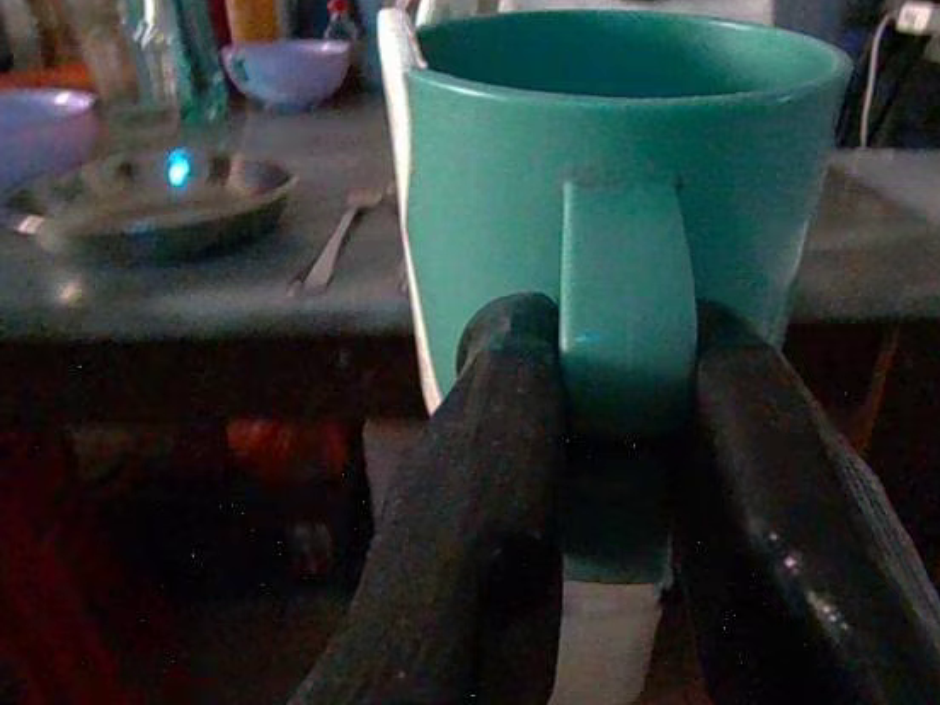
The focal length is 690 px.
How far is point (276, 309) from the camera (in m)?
0.354
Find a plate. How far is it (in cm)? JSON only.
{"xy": [142, 193], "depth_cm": 43.6}
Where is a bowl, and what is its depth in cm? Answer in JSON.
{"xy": [290, 75], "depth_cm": 77.4}
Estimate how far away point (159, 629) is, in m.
0.897
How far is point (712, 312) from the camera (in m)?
0.084
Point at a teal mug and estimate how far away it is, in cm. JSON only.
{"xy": [619, 164], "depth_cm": 8.6}
